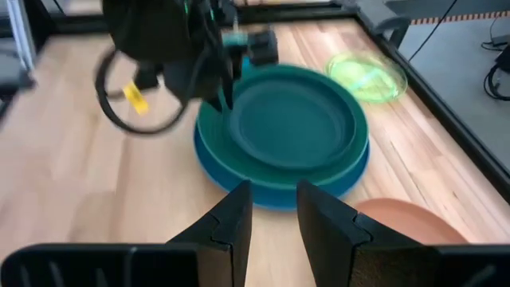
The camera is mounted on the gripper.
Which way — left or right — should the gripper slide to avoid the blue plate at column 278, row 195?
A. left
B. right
A
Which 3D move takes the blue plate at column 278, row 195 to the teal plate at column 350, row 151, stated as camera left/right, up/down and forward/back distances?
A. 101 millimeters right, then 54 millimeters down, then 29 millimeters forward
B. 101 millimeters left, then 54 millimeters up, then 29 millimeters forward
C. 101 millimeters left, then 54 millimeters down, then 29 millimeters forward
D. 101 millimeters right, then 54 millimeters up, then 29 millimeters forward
D
